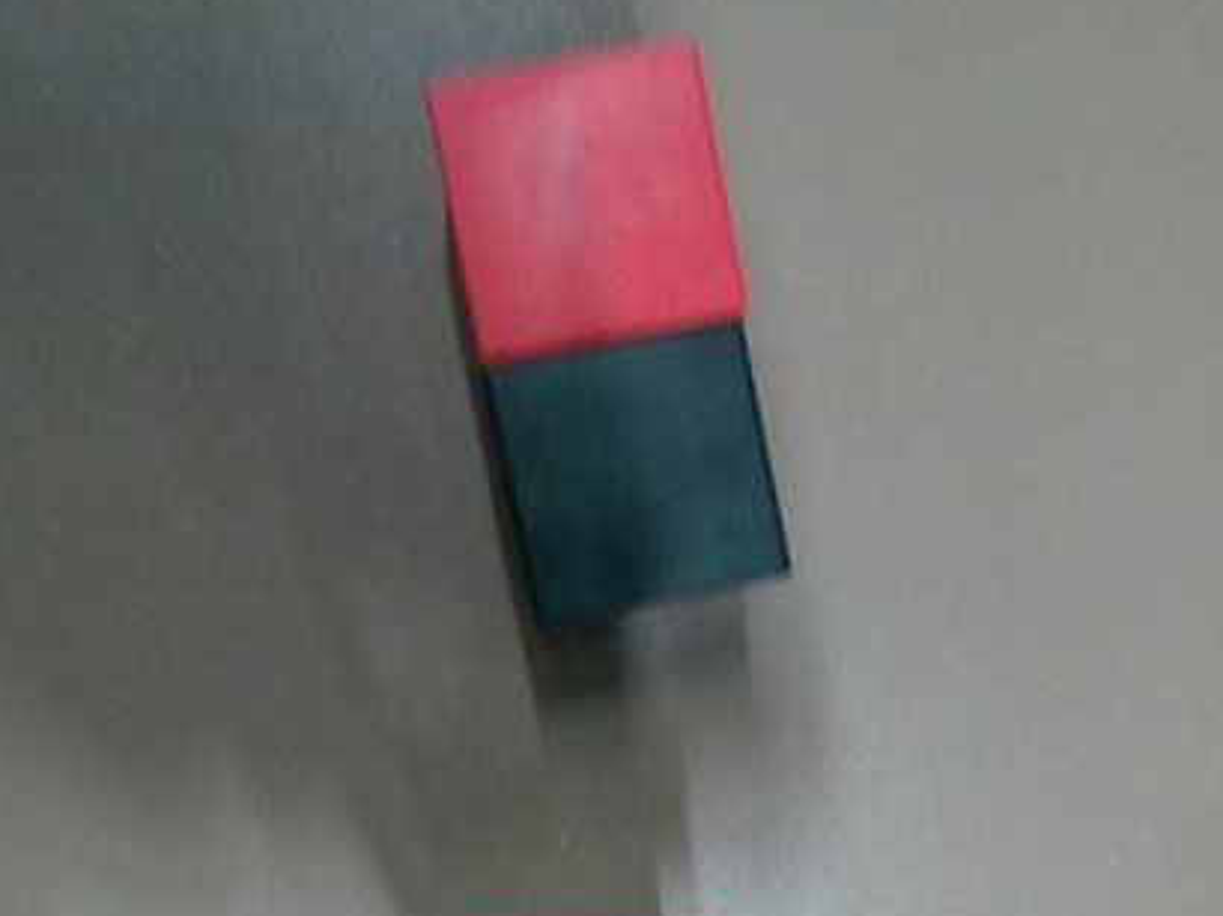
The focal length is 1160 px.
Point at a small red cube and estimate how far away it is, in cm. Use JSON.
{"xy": [592, 231], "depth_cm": 14.0}
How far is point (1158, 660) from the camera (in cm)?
19.6
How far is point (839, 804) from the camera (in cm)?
19.1
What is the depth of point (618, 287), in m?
0.142
